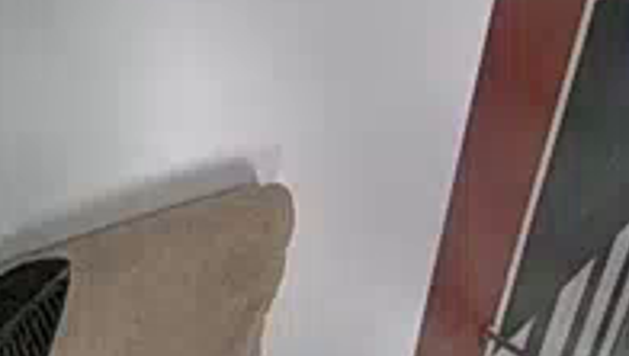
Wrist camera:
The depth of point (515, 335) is 4.19 meters.
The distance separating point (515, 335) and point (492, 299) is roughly 0.67 meters.
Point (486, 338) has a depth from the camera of 3.83 meters.
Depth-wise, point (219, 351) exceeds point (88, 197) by 0.11 meters.
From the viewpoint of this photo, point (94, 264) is 0.37 meters away.
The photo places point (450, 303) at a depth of 3.24 meters.
